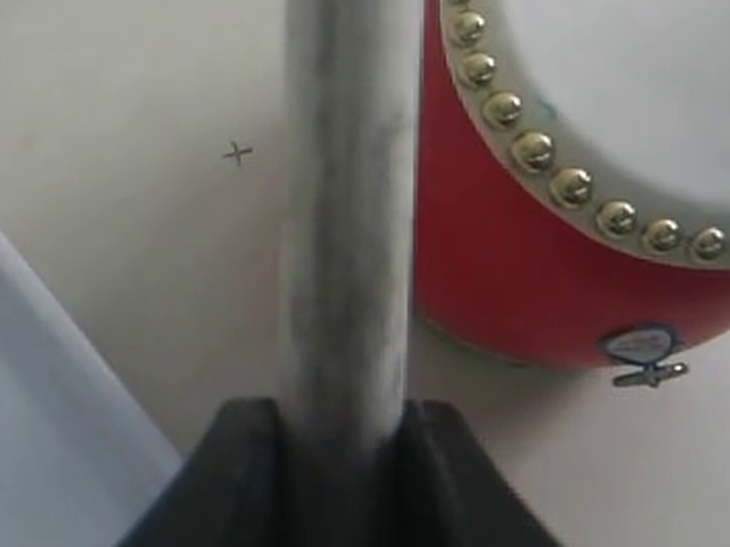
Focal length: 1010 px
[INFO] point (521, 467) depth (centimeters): 31.3
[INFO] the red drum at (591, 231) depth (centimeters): 23.8
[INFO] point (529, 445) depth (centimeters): 31.7
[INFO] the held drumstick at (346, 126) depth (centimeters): 10.0
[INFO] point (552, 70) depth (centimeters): 23.9
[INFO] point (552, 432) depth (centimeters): 32.1
